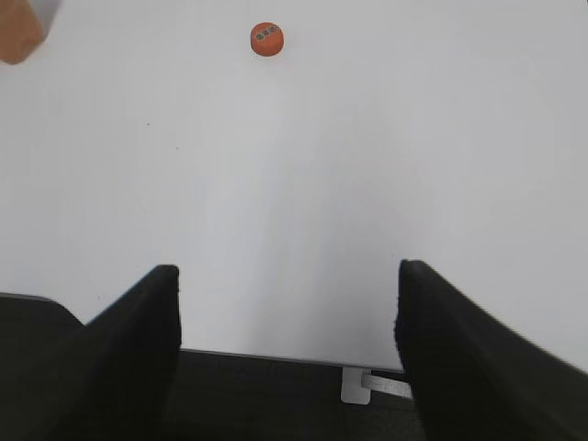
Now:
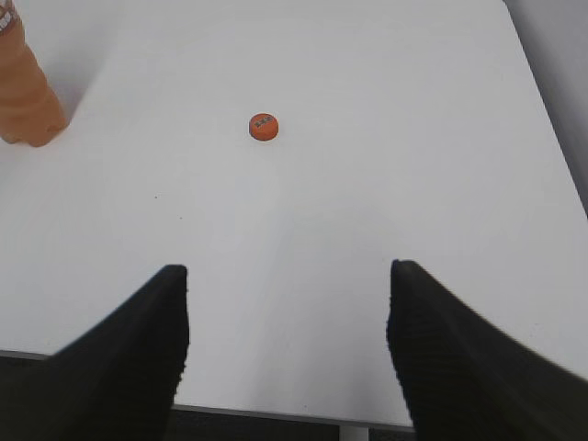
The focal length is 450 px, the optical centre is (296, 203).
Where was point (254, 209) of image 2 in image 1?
[254, 139]
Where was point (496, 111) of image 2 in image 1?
[537, 22]
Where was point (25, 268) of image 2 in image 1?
[9, 202]
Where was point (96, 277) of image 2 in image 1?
[85, 212]
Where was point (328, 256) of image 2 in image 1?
[335, 193]
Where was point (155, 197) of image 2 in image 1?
[146, 123]
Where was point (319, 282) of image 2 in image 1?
[324, 221]
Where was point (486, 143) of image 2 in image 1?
[521, 61]
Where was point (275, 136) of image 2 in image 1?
[280, 51]
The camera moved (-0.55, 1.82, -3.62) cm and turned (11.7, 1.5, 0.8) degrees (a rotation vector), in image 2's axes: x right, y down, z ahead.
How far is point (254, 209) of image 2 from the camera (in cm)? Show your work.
Match in image 1: (254, 139)
Lens distortion: small
Corrected for the turn = (254, 139) rotated by (-11.7, -1.5, -0.8) degrees = (242, 232)
Disparity in y = 232 - 209 = 23 px
Pixels from centre = 232 - 203 = 29 px
Depth = (focal length * move down - pixels from centre * move ahead) / disparity = (450 * 1.82 - 29 * (-3.62)) / 23 = (819 - (-104.98)) / 23 = 923.98 / 23 = 40.2 cm
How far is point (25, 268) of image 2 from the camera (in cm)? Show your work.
Match in image 1: (9, 202)
Lens distortion: small
Corrected for the turn = (9, 202) rotated by (-11.7, -1.5, -0.8) degrees = (-14, 300)
Disparity in x = -14 - 25 = -39 px
Pixels from centre = -14 - 296 = -310 px
Depth = (focal length * move right - pixels from centre * move ahead) / disparity = (450 * (-0.55) - (-310) * (-3.62)) / (-39) = (-247.5 - 1122.2) / (-39) = -1369.7 / (-39) = 35.1 cm
